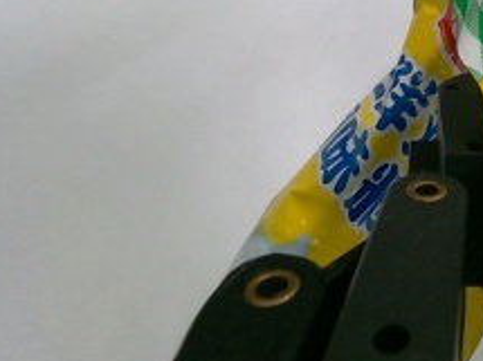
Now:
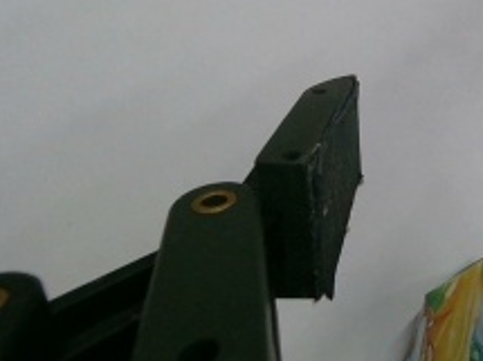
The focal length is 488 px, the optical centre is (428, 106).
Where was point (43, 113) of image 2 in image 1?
out of view
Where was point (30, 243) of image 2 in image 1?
out of view
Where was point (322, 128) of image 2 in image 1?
on the gripper
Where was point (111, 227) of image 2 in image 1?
out of view
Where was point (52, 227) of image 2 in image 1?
out of view
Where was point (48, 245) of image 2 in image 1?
out of view
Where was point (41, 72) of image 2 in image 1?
out of view
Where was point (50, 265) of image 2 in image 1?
out of view
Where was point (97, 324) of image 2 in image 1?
on the gripper
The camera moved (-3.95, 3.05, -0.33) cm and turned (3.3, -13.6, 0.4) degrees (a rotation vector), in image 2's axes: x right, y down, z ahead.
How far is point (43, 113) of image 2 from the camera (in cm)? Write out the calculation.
In image 1: out of view, so can't triangulate
Depth by eye ~ 20.0 cm
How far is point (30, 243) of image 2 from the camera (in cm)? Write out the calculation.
In image 1: out of view, so can't triangulate
Depth by eye ~ 17.6 cm
